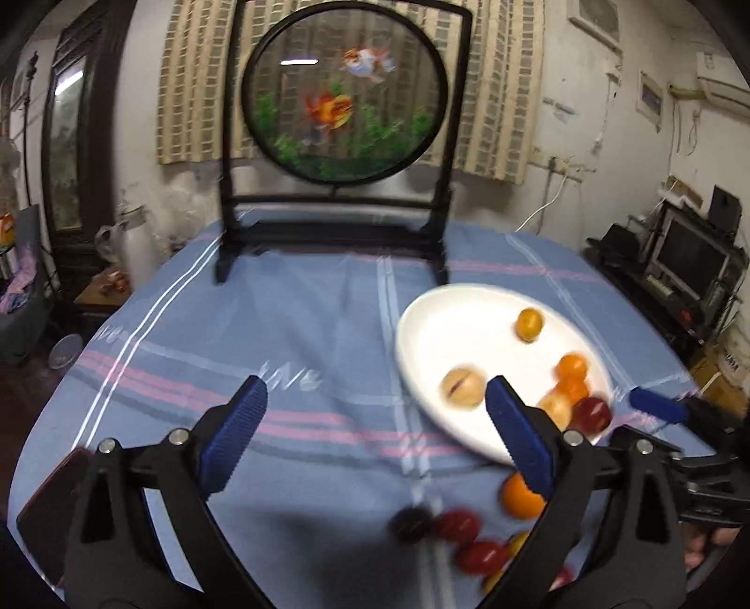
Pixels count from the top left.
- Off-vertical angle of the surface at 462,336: 86 deg
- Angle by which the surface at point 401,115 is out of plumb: 1 deg
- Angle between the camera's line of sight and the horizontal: 36 deg
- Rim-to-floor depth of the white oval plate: 3.0 cm
